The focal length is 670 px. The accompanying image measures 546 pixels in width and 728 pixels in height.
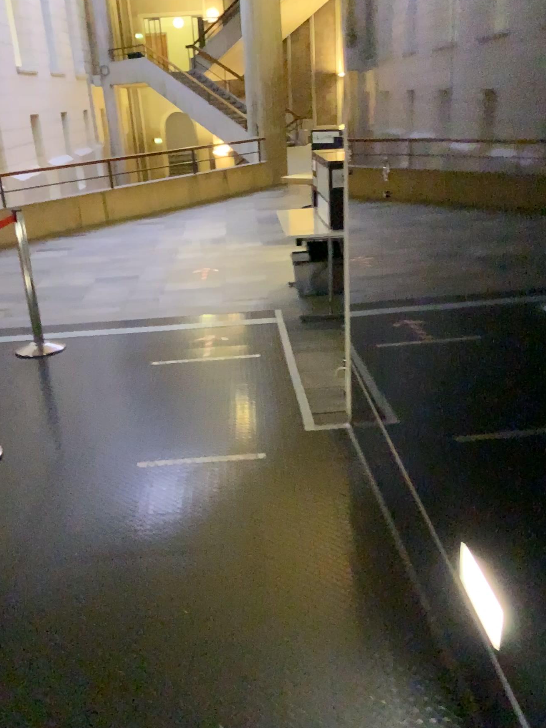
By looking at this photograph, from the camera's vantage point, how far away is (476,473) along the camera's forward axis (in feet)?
4.97

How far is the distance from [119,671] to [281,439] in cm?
154

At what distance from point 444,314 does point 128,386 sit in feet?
8.85

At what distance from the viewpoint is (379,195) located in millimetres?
2196

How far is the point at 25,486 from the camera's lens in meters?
2.88

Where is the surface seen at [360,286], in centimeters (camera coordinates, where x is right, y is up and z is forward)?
(33, 29, 249)

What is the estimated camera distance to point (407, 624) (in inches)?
78.1

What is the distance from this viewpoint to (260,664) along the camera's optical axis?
185 cm

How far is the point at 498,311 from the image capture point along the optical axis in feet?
4.31

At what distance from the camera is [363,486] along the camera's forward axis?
278cm

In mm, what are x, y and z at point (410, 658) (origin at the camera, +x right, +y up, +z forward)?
(377, -808, 1851)

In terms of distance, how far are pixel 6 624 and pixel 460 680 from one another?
1.34 m

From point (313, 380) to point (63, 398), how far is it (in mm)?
1492

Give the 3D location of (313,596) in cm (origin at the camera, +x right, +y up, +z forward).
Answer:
(13, -73, 212)

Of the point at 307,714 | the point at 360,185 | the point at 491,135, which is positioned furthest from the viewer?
the point at 360,185

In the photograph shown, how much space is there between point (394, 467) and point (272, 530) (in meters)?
0.51

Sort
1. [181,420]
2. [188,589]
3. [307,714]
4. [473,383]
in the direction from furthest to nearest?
1. [181,420]
2. [188,589]
3. [307,714]
4. [473,383]

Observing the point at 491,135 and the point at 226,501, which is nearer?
the point at 491,135

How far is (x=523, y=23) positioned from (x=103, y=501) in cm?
228

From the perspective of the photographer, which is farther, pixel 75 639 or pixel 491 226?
pixel 75 639

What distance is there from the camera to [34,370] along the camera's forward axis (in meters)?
4.40

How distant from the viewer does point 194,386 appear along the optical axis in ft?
13.0

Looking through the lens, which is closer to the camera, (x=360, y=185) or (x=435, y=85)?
(x=435, y=85)
